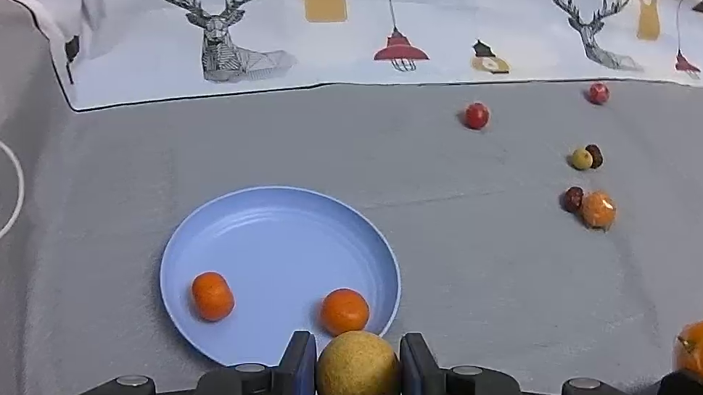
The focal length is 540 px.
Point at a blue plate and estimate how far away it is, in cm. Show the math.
Pixel: (261, 206)
Edges: (162, 302), (387, 242)
Span in pixels = √((387 − 162)² + (302 − 242)²) = 233 px
True span ≈ 19.7 cm
Distance = focal length × true span / span in pixels = 540 × 19.7 / 233 = 45.7 cm
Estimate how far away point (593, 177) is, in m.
0.612
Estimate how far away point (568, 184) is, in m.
0.595
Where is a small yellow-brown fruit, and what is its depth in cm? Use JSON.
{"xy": [357, 378], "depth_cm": 12.6}
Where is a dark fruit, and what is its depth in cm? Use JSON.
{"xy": [572, 198], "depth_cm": 56.8}
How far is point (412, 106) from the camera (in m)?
0.660
